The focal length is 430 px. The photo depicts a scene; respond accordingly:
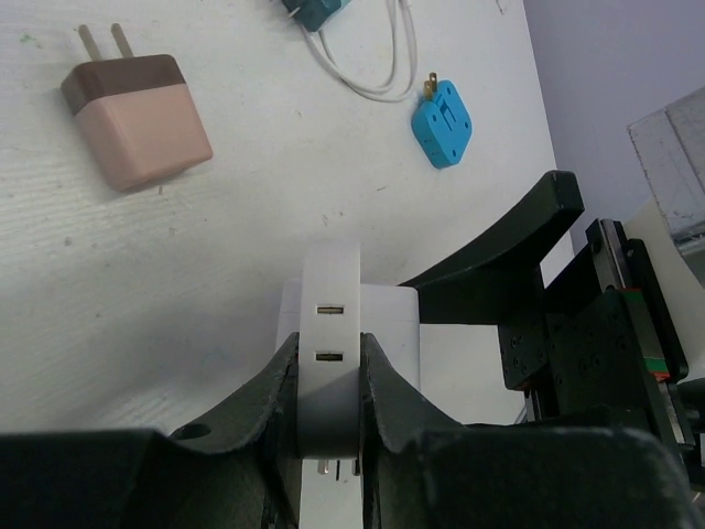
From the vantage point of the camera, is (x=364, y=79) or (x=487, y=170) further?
(x=487, y=170)

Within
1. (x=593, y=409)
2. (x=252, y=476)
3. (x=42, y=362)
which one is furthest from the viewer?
(x=42, y=362)

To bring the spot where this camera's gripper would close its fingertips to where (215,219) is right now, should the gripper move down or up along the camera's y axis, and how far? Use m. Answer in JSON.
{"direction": "up", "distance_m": 0.048}

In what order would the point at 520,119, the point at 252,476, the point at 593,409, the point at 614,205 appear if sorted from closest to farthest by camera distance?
the point at 252,476 < the point at 593,409 < the point at 520,119 < the point at 614,205

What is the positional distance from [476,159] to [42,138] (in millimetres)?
358

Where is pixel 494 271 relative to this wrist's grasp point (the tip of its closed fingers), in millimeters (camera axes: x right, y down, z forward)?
(68, -23, 43)

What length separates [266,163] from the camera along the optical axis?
0.237 m

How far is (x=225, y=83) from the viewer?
221mm

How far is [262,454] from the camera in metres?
0.073

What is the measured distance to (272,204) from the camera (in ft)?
0.780

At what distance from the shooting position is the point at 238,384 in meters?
0.214

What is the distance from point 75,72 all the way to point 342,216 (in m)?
0.159

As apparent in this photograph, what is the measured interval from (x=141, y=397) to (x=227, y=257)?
7.4cm

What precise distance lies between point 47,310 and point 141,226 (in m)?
0.048

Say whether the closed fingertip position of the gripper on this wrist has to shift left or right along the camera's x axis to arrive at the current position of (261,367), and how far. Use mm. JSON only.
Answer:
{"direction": "left", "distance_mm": 43}

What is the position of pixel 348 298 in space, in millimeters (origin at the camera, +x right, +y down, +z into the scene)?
(-3, 8, 115)

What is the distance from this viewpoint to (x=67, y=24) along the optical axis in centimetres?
17.0

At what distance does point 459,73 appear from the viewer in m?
0.411

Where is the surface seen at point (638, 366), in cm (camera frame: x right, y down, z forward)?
(8.2, 2.9, 12.6)

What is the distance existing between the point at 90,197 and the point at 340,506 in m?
0.216

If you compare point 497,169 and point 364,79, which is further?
point 497,169

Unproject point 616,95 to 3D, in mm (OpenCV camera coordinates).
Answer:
(349, -235, 578)

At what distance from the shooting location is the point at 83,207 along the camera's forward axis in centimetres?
16.9

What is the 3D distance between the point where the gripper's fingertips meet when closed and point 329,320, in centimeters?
3.7

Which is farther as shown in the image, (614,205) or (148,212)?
(614,205)

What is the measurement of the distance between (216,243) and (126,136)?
0.215 feet

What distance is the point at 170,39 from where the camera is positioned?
0.201 m
